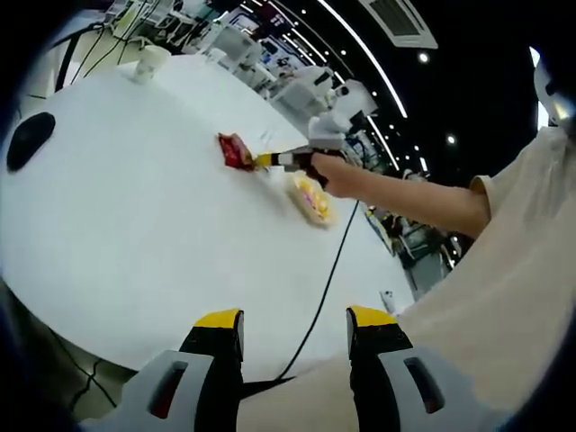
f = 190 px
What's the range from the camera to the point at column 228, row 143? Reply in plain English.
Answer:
The point at column 228, row 143 sits 370mm from the camera.
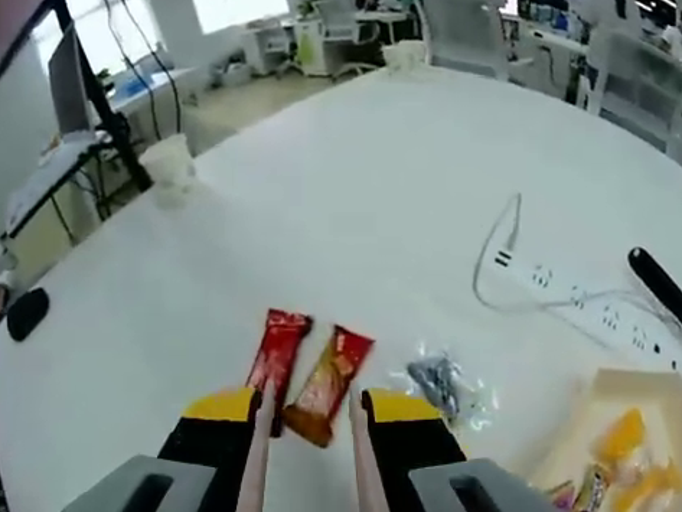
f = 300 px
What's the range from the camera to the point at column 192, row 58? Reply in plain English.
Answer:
The point at column 192, row 58 sits 3378mm from the camera.
